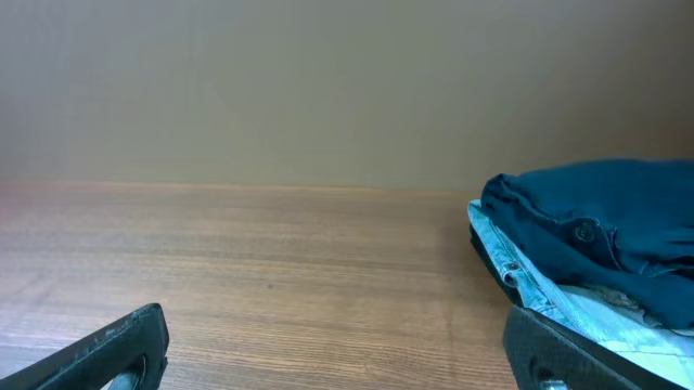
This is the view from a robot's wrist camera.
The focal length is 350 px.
Measured sideways from the fingers, the position of the cloth seen at <654, 347> is 8 inches right.
Measured sideways from the fingers, the position of the black garment seen at <611, 234> is 8 inches right.
Seen from the wrist camera, the cloth seen at <654, 347> sits off the gripper axis vertically, at 5 inches down.
